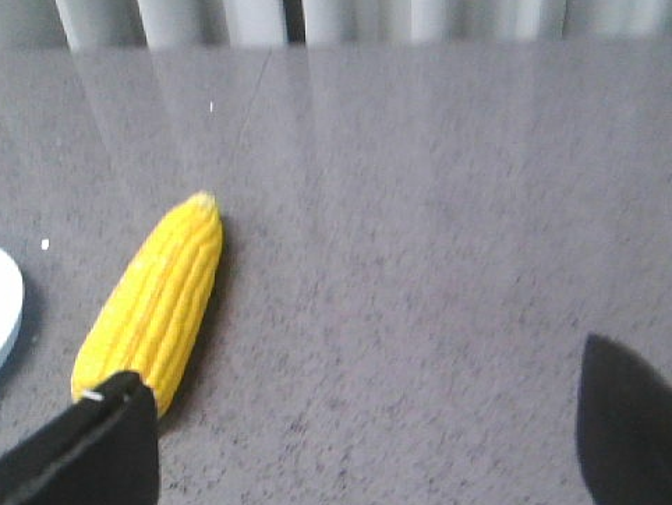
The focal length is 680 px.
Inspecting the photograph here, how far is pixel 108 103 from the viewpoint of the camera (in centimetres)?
64.1

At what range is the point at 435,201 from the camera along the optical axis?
492 mm

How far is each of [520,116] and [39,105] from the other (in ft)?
1.44

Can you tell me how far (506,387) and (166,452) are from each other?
176 millimetres

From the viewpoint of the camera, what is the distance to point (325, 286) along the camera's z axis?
1.417 ft

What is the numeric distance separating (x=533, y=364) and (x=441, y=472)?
0.276 feet

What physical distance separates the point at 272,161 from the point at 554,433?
12.11 inches

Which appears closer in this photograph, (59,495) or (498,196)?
(59,495)

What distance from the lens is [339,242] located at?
0.46 meters

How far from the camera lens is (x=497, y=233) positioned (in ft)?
1.51

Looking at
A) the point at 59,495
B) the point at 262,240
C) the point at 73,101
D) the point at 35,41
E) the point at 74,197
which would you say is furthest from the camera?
the point at 35,41

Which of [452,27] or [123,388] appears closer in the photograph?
[123,388]

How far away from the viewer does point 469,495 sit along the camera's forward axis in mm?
318

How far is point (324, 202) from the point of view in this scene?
0.50 metres

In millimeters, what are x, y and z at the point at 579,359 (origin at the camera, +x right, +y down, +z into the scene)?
(133, 58, 374)

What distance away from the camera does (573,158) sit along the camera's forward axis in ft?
1.71

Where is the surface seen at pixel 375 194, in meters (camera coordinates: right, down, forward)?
(0.029, -0.043, 0.504)

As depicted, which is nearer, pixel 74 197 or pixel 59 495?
pixel 59 495

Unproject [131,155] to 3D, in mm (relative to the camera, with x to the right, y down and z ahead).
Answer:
(-167, -80, 567)

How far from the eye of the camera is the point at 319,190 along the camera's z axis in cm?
51.2

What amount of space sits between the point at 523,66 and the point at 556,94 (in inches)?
2.55

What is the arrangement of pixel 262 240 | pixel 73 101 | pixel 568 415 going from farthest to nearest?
pixel 73 101 > pixel 262 240 > pixel 568 415

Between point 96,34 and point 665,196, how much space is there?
1.952ft
